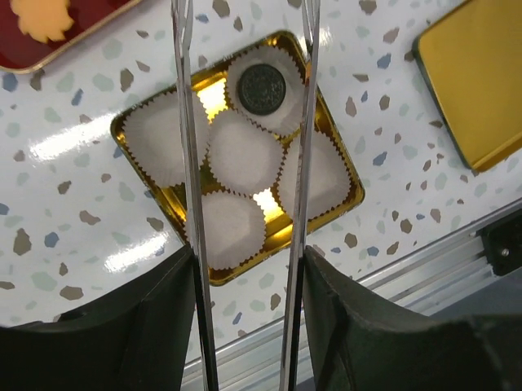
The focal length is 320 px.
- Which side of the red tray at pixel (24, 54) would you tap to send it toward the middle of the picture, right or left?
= left
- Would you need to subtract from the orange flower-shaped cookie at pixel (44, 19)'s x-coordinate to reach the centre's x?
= no
